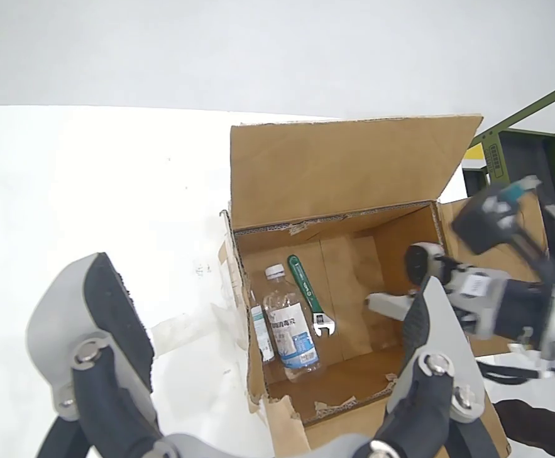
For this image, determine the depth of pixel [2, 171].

16.9 in or so.

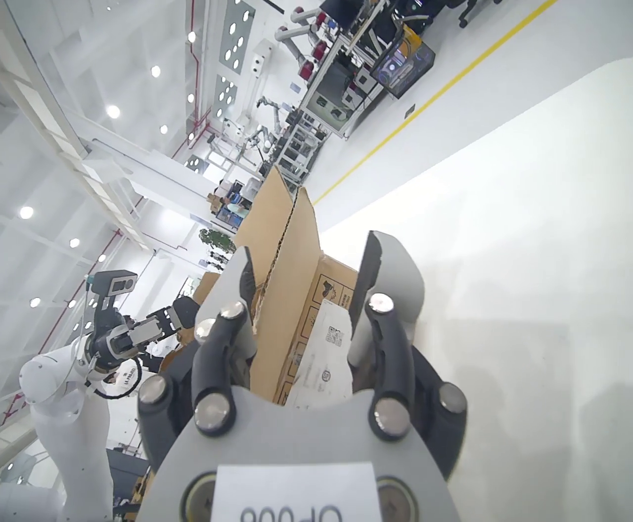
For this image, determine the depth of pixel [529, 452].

6.0 in or so.

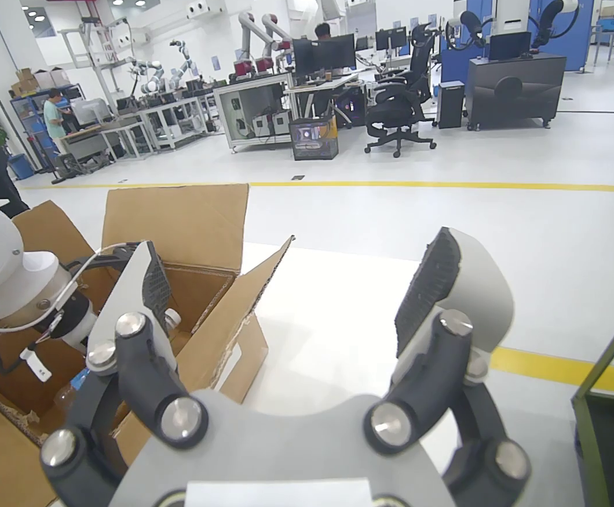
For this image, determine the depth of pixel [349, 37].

118.7 in or so.

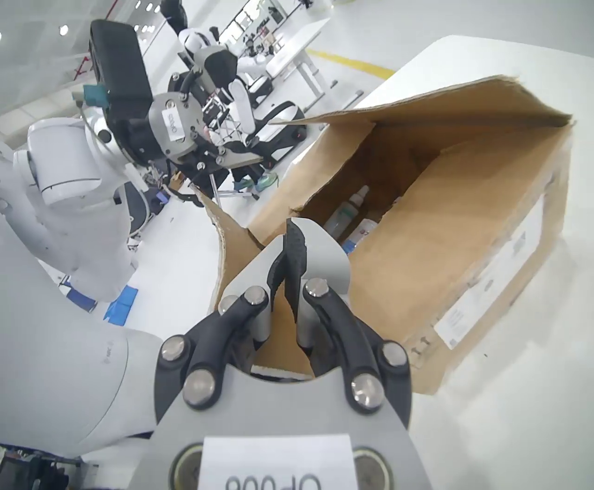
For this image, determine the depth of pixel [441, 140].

8.8 in or so.

